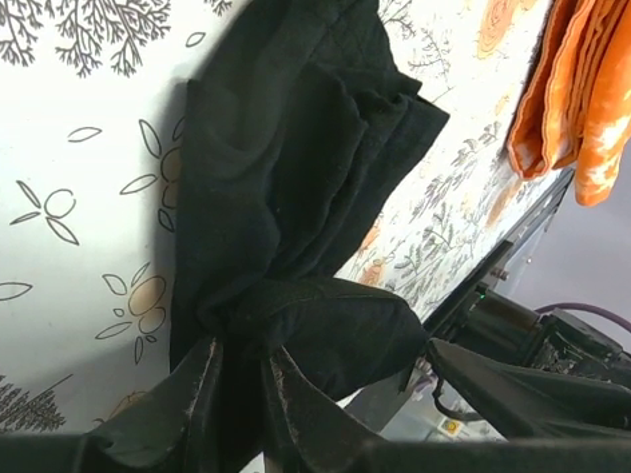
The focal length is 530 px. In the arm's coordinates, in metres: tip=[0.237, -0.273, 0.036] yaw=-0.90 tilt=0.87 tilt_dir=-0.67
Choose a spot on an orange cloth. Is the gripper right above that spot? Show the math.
Orange cloth: at (610, 44)
Spot straight below the gripper: (188, 312)
Gap right in the picture ≈ 0.299 m
Gap up in the picture ≈ 0.023 m
Picture right, in the arm's axes = (cos(yaw), sin(yaw)) = (cos(-0.90), sin(-0.90)) = (0.622, -0.783)
Picture up, in the arm's axes = (-sin(yaw), cos(yaw)) = (0.783, 0.622)
Move = gap right × picture right + gap up × picture up = 0.299 × (0.622, -0.783) + 0.023 × (0.783, 0.622) = (0.204, -0.220) m
Target = tip + move = (0.237, -0.273) + (0.204, -0.220) = (0.441, -0.493) m
Length of the move = √(0.204² + (-0.220)²) = 0.300 m
Lined up (within 0.02 m)? 0.300 ≥ 0.02, so no
